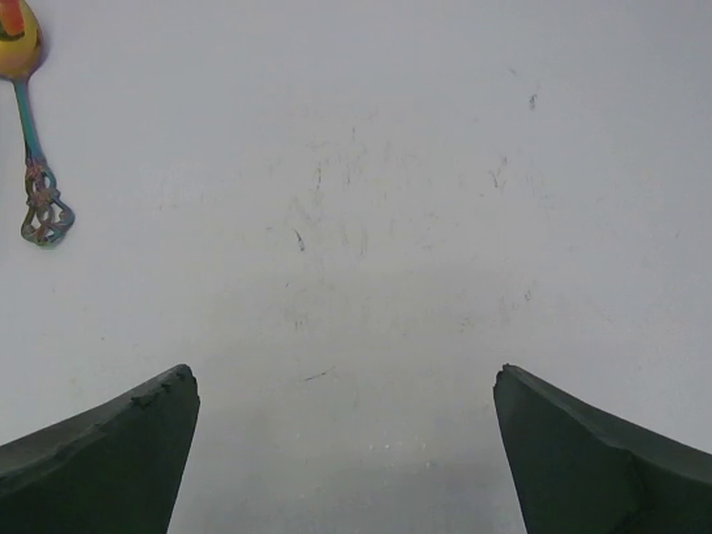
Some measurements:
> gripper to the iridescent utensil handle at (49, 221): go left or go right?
Left
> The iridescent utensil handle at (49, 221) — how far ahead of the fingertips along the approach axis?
4.4 inches
